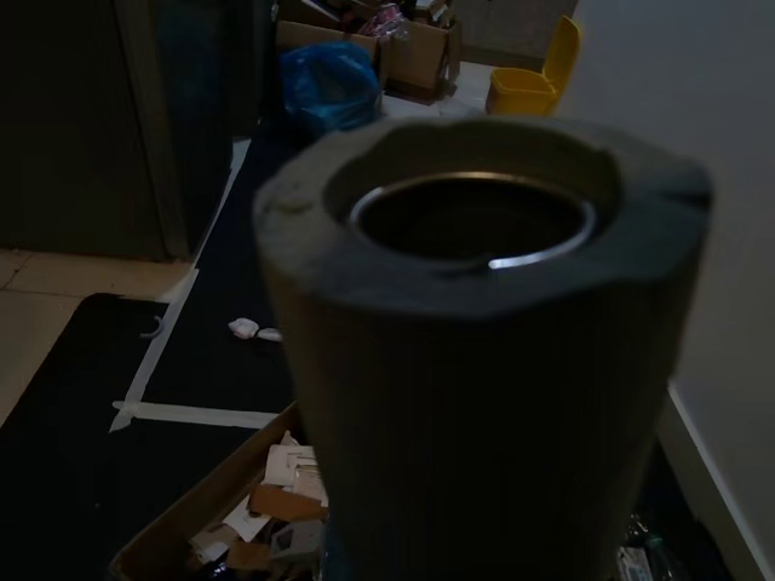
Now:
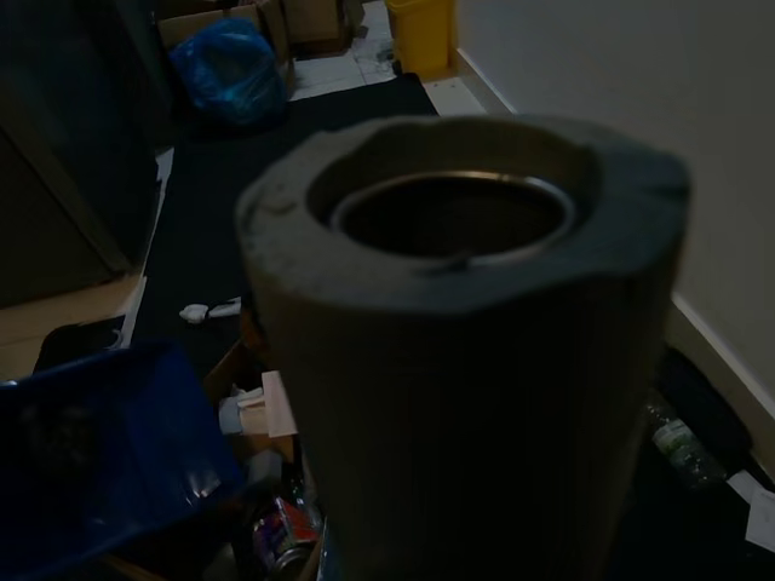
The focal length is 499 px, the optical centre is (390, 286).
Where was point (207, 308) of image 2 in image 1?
[258, 327]
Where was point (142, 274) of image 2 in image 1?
[194, 264]
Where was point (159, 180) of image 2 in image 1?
[230, 169]
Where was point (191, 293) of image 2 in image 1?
[241, 304]
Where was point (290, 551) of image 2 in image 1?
out of view
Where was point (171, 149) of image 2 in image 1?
[248, 140]
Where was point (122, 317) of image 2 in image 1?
[166, 305]
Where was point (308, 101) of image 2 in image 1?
hidden
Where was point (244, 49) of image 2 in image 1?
[352, 75]
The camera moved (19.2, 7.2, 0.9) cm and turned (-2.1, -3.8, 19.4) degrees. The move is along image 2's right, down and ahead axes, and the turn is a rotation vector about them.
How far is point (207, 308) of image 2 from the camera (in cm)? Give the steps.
Same point in image 1: (258, 327)
Lens distortion: small
Corrected for the turn = (258, 327) rotated by (2.1, 3.8, -19.4) degrees = (310, 344)
Parallax in x = 310 − 207 = 103 px
Pixels from centre = 310 − 390 = -80 px
Depth = (focal length × move right − pixels from centre × move ahead) ÷ parallax = (499 × 19.2 − (-80) × 0.9) ÷ 103 = (9580.8 − (-72)) ÷ 103 = 9652.8 ÷ 103 = 93.7 cm
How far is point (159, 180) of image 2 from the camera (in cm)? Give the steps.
Same point in image 1: (230, 169)
Lens distortion: small
Corrected for the turn = (230, 169) rotated by (2.1, 3.8, -19.4) degrees = (232, 206)
Parallax in x = 232 − 159 = 73 px
Pixels from centre = 232 − 390 = -158 px
Depth = (focal length × move right − pixels from centre × move ahead) ÷ parallax = (499 × 19.2 − (-158) × 0.9) ÷ 73 = (9580.8 − (-142.2)) ÷ 73 = 9723 ÷ 73 = 133.2 cm
